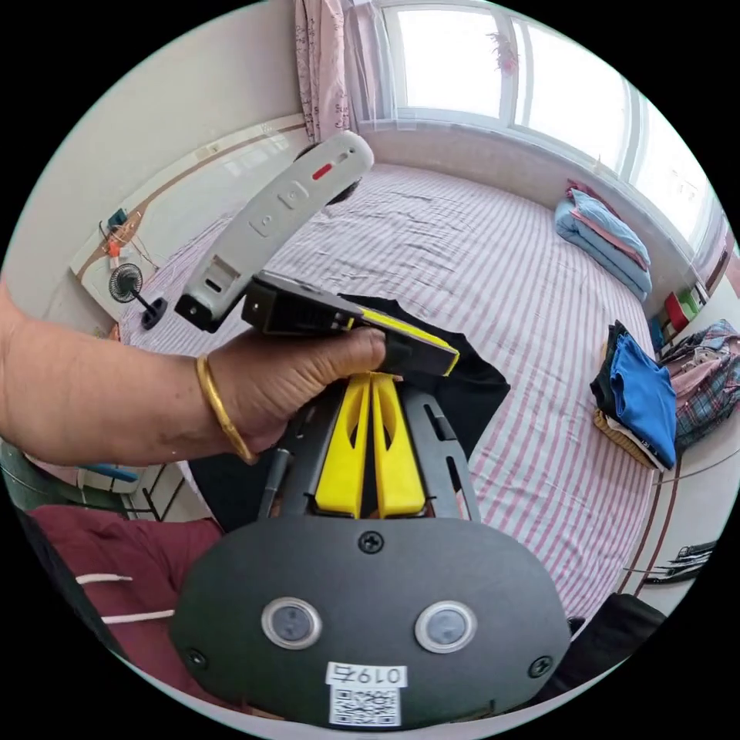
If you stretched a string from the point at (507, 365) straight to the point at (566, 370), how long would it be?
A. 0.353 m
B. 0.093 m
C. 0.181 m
C
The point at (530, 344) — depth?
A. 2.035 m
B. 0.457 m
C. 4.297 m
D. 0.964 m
B
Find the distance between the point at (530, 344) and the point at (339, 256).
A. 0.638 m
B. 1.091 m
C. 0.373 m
A
